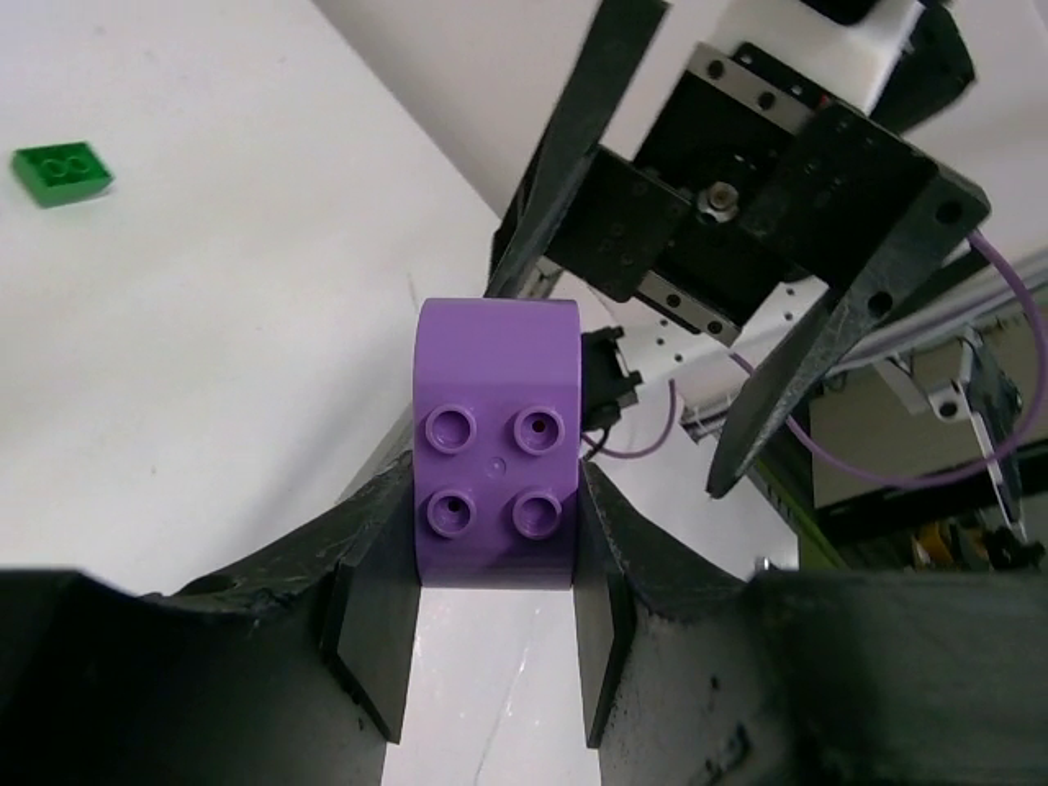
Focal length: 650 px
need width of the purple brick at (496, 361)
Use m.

0.032

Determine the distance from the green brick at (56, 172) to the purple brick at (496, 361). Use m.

0.467

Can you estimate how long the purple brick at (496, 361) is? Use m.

0.058

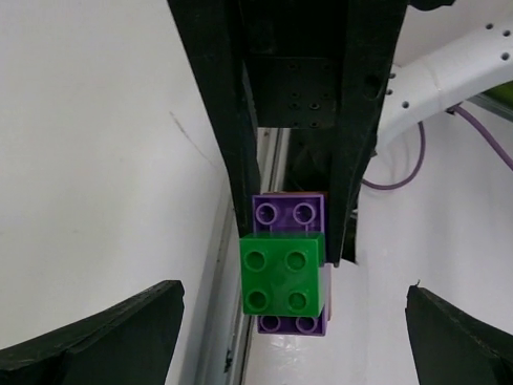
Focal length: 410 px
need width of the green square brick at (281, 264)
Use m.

0.032

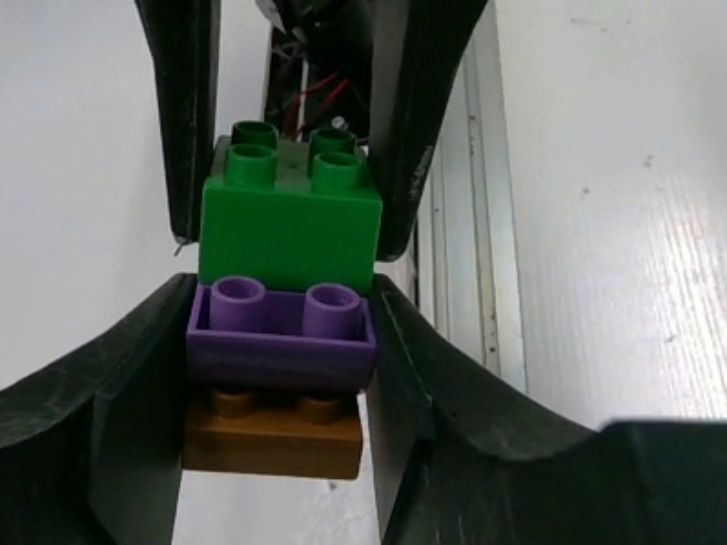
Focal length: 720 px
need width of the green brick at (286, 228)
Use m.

0.031

